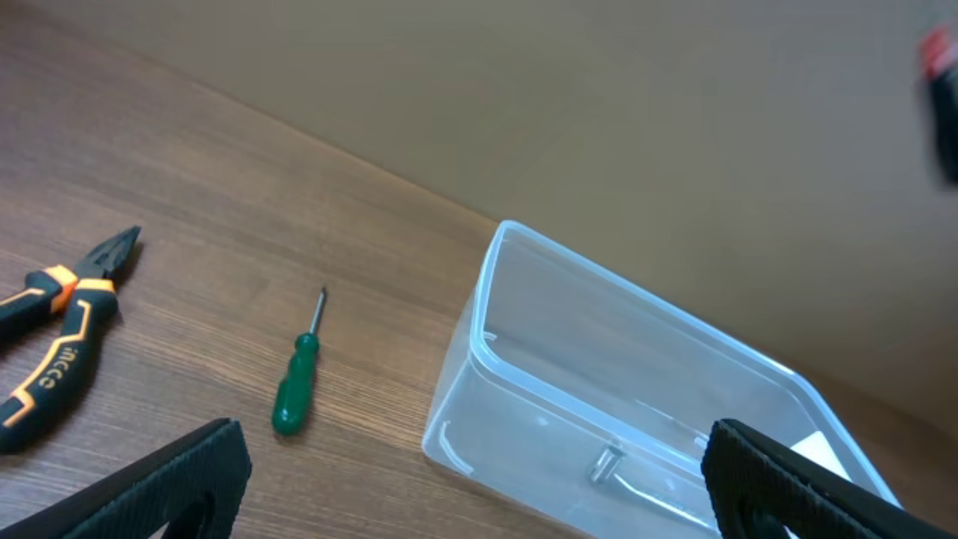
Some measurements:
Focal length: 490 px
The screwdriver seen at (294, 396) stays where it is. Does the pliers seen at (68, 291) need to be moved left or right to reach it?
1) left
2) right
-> 2) right
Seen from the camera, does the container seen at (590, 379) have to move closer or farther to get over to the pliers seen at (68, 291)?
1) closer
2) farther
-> 1) closer
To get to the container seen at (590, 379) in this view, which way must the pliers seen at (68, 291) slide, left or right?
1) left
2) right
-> 2) right
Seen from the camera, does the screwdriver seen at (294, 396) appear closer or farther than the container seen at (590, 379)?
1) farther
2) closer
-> 2) closer
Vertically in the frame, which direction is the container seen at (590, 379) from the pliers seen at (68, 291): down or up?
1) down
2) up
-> 1) down
